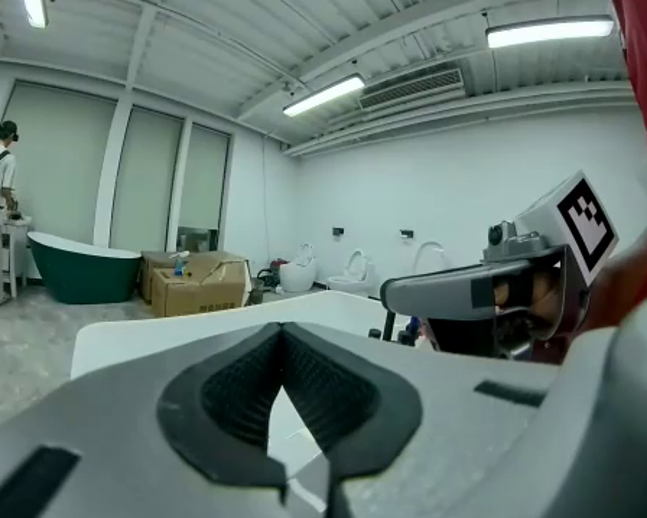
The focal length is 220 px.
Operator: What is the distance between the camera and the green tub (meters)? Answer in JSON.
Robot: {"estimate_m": 1.37}
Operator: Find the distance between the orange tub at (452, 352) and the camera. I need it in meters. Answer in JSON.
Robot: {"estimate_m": null}
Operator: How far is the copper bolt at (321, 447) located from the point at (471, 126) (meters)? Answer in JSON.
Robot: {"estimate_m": null}
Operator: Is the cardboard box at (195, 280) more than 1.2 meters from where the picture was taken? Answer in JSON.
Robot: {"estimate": true}
